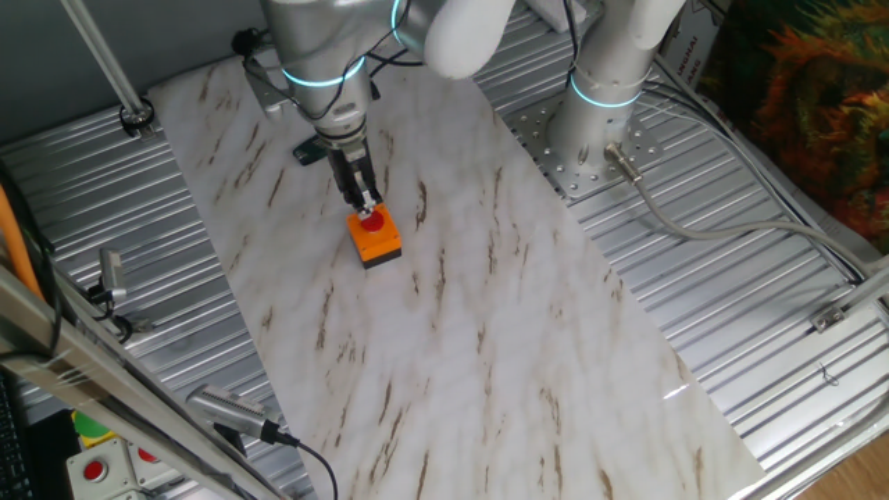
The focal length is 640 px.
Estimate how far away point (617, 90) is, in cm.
105.9
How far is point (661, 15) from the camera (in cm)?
92.4
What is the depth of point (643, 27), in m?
0.928
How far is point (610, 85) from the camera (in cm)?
105.0
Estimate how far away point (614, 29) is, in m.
0.963
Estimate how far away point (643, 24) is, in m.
0.922
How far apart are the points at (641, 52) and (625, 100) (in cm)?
11.2
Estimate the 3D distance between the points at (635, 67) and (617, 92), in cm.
5.6
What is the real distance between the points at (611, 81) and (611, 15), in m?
0.119
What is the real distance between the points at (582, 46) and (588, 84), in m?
0.062
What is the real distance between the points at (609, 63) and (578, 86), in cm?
8.9
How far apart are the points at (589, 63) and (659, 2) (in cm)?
16.7
